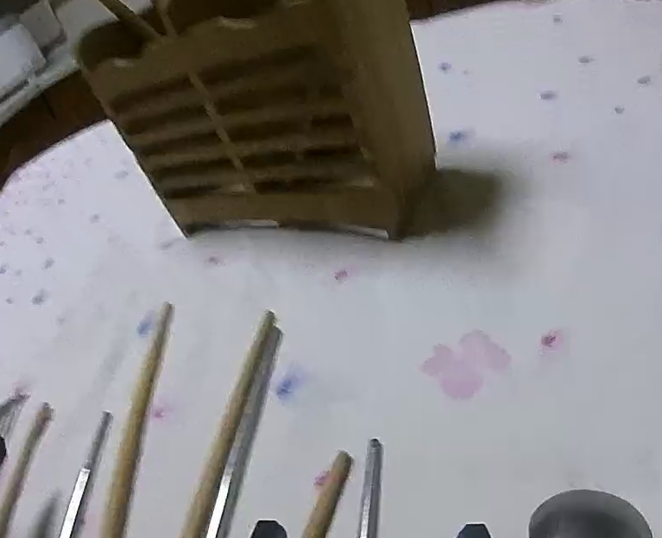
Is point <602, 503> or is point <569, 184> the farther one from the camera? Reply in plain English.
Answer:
I think point <569, 184>.
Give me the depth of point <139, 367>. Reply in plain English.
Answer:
Somewhere near 9.2 in.
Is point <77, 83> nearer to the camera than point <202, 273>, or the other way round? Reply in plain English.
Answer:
The nearer one is point <202, 273>.
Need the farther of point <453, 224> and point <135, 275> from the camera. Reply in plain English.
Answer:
Point <135, 275> is more distant.
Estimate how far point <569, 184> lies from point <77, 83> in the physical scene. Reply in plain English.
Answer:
roughly 56.7 in
